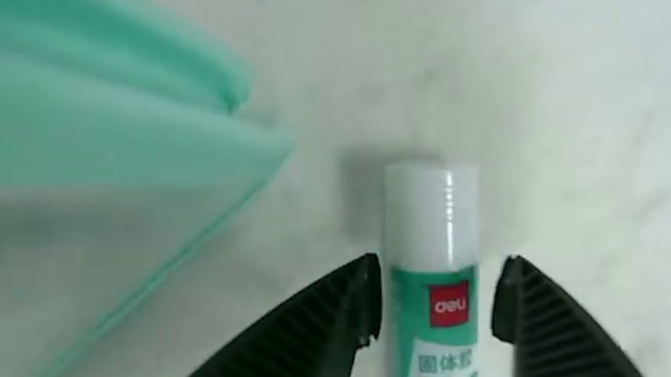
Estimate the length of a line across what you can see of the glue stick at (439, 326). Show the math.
Physical size ≈ 2.1 cm
Edge pixels: (393, 327), (477, 326)
Apparent size = sqrt((477 - 393)^2 + (327 - 326)^2) = 84 px
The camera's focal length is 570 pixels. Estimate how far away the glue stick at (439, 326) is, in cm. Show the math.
Depth = focal length * physical size / apparent size = 570 * 2.1 / 84 = 14.2 cm
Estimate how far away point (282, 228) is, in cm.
16.7
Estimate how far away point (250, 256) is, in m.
0.168
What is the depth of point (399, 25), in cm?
16.0
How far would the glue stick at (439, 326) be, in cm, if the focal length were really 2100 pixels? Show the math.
Depth = focal length * physical size / apparent size = 2100 * 2.1 / 84 = 52.5 cm
